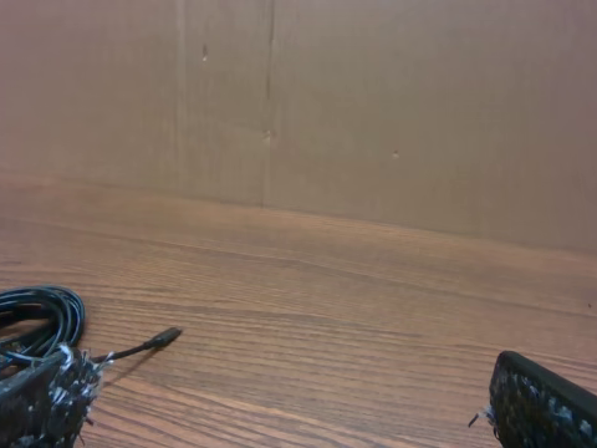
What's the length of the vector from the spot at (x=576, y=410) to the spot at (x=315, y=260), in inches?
~17.6 in
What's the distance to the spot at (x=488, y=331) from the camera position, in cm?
~40.7 cm
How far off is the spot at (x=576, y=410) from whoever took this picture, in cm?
~6.9 cm
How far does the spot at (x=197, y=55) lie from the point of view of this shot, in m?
~0.593 m
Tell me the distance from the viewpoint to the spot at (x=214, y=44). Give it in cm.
~58.2 cm
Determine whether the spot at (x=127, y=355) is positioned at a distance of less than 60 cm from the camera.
yes
